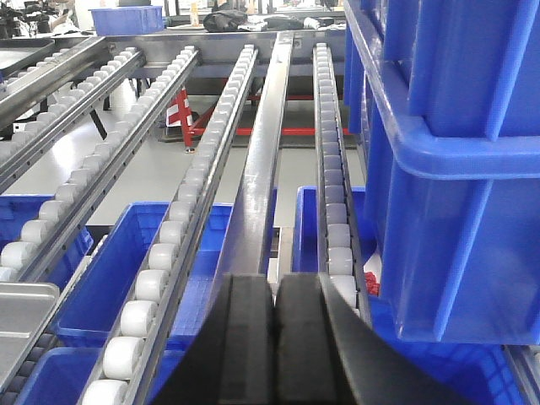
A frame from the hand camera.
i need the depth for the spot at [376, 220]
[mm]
The depth is 431 millimetres.
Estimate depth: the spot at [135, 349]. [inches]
I'd estimate 12.6 inches.
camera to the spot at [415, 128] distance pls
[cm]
The camera is 23.0 centimetres from the spot at [415, 128].
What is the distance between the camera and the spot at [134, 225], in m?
I'd say 1.226 metres.
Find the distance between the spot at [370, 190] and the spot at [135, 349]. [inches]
My estimate is 10.5 inches.
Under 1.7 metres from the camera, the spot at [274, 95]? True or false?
true
